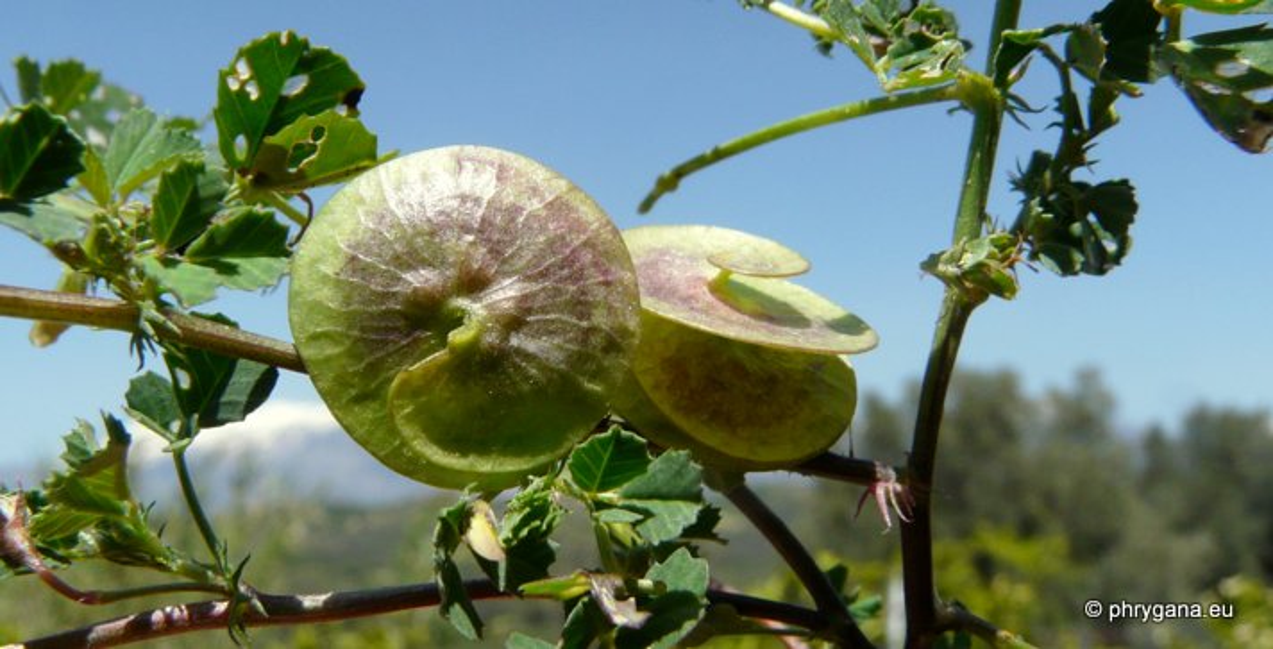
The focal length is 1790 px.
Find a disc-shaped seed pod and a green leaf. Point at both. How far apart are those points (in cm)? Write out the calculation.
Disc-shaped seed pod: at (465, 315), depth ≈ 7.5 cm
Green leaf: at (97, 505), depth ≈ 7.9 cm
Gap in the image plane ≈ 1.9 cm
Depth gap = 7.9 − 7.5 = 0.4 cm
Total distance = √(gap in the image plane² + depth gap²) = √(1.9² + 0.4²) = 1.9 cm
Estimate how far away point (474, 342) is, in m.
0.07
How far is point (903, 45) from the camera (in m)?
0.09
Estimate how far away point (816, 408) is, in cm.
8.5
